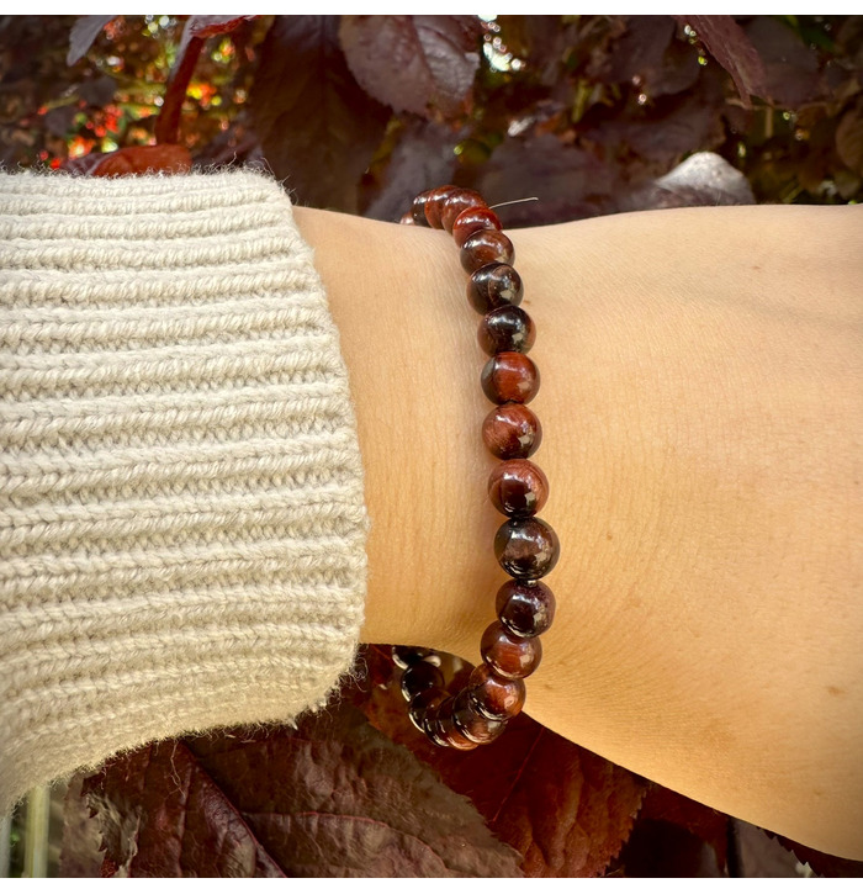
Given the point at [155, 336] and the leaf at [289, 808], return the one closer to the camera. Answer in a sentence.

The nearer one is the point at [155, 336].

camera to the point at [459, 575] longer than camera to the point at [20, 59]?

no

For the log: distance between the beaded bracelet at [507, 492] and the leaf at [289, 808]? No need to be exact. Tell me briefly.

Straight line: 6 centimeters.

